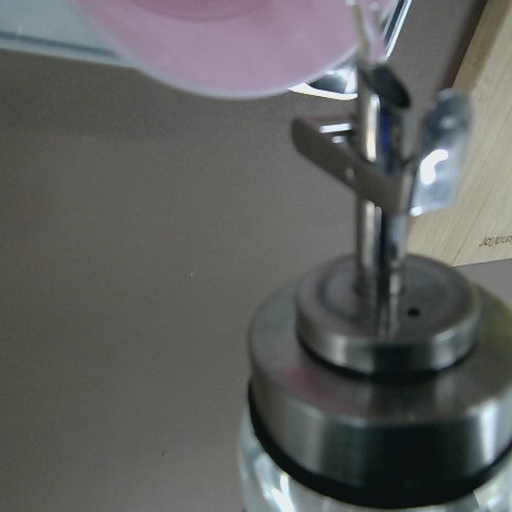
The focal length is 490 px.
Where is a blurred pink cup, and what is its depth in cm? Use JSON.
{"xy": [235, 43], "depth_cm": 11.5}
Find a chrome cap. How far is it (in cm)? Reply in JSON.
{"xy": [386, 379], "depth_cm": 11.6}
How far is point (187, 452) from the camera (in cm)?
41.2
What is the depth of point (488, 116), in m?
0.31
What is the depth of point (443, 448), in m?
0.11
